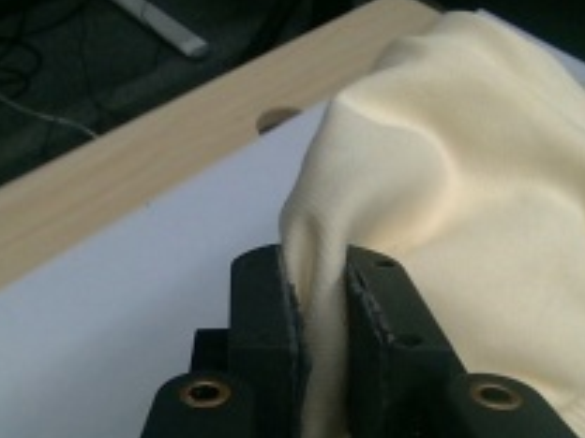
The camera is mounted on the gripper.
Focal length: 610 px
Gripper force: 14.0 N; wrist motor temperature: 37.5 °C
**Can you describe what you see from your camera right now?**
My gripper's two black jaws are closed around a fold of cream-coloured fabric, which rises and drapes off to the right. Below it is a white surface on a light wooden table with a round hole in it. Beyond the table's edge is a dark floor area with some cables and a pale, elongated object.

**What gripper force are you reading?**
14.0 N

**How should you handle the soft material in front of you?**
Keep a steady hold on the fold and move slowly so the fabric doesn't slip or snag.

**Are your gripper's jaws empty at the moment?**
No, they're holding fabric.

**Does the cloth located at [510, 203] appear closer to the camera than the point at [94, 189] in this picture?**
Yes

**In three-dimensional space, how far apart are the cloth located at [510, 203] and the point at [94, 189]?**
Approximately 358 mm

